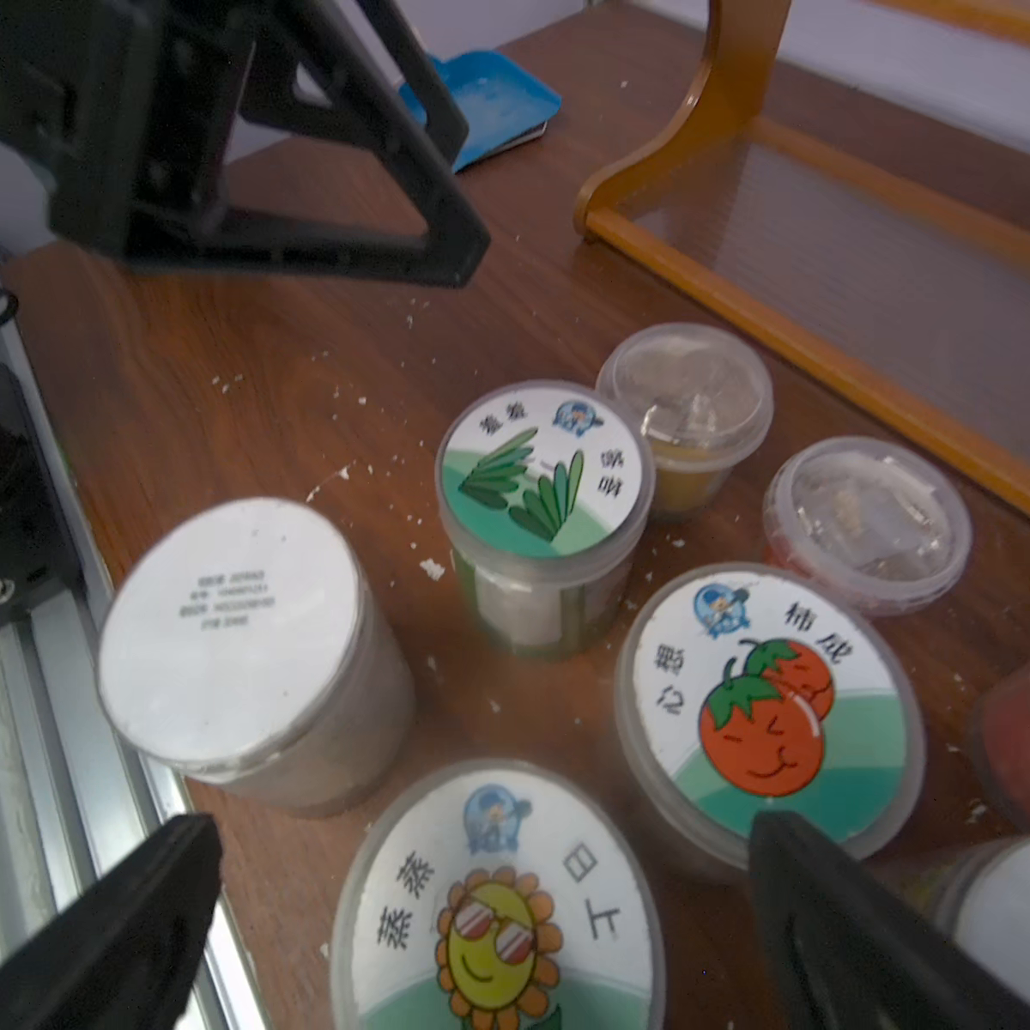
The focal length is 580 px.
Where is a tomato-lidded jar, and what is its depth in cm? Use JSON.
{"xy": [770, 705], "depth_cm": 17.0}
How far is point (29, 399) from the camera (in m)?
0.39
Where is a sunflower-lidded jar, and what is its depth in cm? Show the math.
Position in the image: (492, 900)
Edges: (342, 895), (650, 895)
Size in the image = 650 − 342 = 308 px
True size ≈ 7.9 cm
Depth = focal length × true size / size in the image = 580 × 7.9 / 308 = 14.9 cm
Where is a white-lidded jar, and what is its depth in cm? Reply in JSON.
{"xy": [233, 633], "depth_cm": 17.2}
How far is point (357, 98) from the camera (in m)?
0.12
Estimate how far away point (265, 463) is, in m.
0.35
